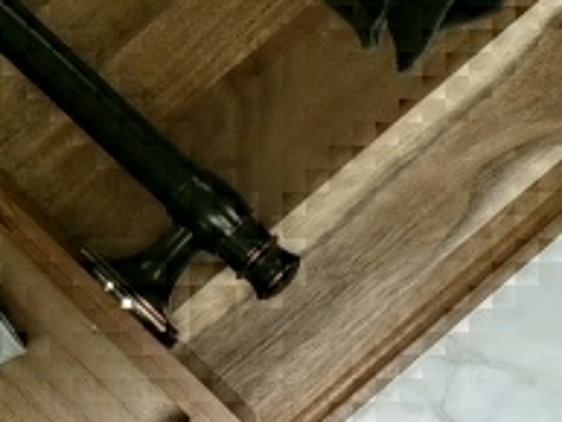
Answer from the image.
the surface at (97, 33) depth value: 44 cm
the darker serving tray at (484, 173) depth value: 44 cm
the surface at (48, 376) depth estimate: 40 cm
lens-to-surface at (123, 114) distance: 37 cm
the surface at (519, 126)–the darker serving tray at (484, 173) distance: 3 cm
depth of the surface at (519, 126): 44 cm
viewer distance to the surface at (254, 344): 43 cm
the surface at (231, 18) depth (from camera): 45 cm
